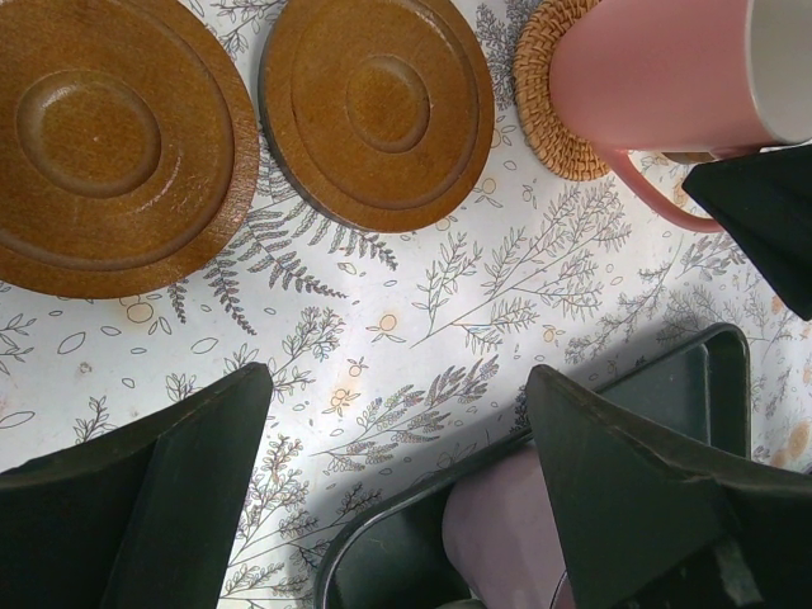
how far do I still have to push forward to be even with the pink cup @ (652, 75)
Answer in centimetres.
11.4

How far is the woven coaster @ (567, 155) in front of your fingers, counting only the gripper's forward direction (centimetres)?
15.5

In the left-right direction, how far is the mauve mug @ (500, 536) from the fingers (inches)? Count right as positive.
+1.8

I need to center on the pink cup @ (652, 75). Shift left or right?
right

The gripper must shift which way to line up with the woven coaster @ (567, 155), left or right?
right

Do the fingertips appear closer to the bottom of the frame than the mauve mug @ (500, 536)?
no

